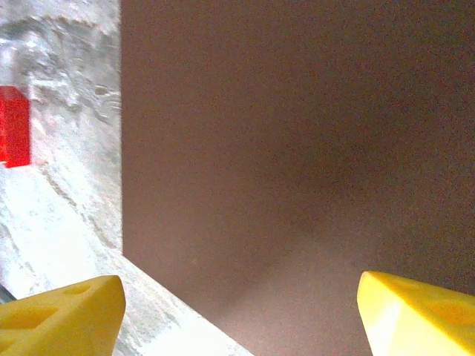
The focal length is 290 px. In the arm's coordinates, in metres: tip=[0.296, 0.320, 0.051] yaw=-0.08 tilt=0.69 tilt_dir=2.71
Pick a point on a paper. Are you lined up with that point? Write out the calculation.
Paper: at (297, 148)
Spot straight below the gripper: (290, 249)
Offset right in the picture ≈ 0.003 m
Offset up in the picture ≈ 0.041 m
Picture right, in the arm's axes = (cos(yaw), sin(yaw)) = (cos(-0.08), sin(-0.08)) = (0.997, -0.080)
Picture up, in the arm's axes = (-sin(yaw), cos(yaw)) = (0.080, 0.997)
Move = offset right * picture right + offset up * picture up = 0.003 * (0.997, -0.080) + 0.041 * (0.080, 0.997) = (0.006, 0.041) m
New position = tip + move = (0.296, 0.320) + (0.006, 0.041) = (0.302, 0.361) m
Distance to move = sqrt(0.006^2 + 0.041^2) = 0.041 m
Lined up (within 0.02 m)? 0.041 >= 0.02, so no
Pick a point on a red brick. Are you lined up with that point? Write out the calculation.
Red brick: at (13, 124)
Spot straight below the gripper: (290, 249)
Offset right in the picture ≈ -0.248 m
Offset up in the picture ≈ 0.049 m
Picture right, in the arm's axes = (cos(yaw), sin(yaw)) = (cos(-0.08), sin(-0.08)) = (0.997, -0.080)
Picture up, in the arm's axes = (-sin(yaw), cos(yaw)) = (0.080, 0.997)
Move = offset right * picture right + offset up * picture up = -0.248 * (0.997, -0.080) + 0.049 * (0.080, 0.997) = (-0.243, 0.069) m
New position = tip + move = (0.296, 0.320) + (-0.243, 0.069) = (0.053, 0.389) m
Distance to move = sqrt((-0.243)^2 + 0.069^2) = 0.253 m
Lined up (within 0.02 m)? 0.253 >= 0.02, so no
